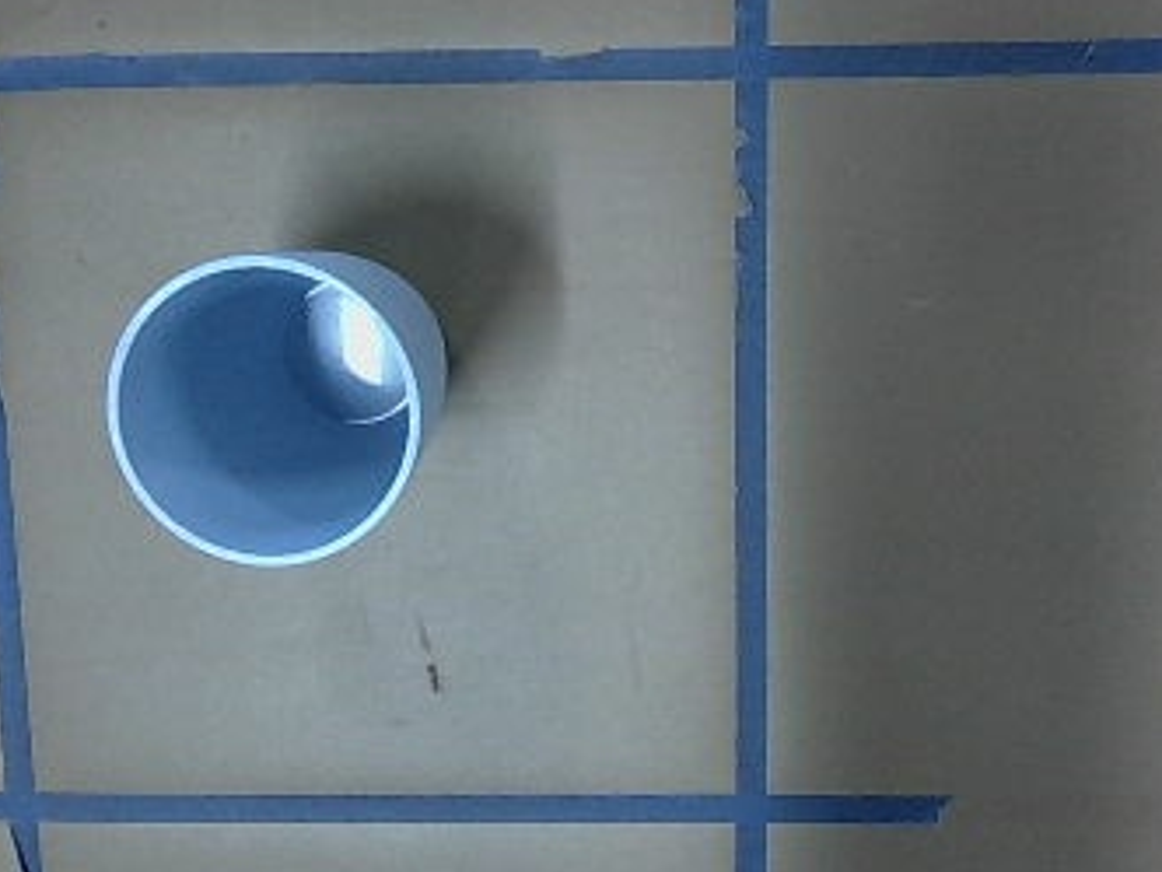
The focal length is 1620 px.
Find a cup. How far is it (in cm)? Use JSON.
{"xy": [278, 379], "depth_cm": 49.9}
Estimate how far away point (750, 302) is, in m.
0.498
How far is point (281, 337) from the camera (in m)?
0.500
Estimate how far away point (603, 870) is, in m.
0.529
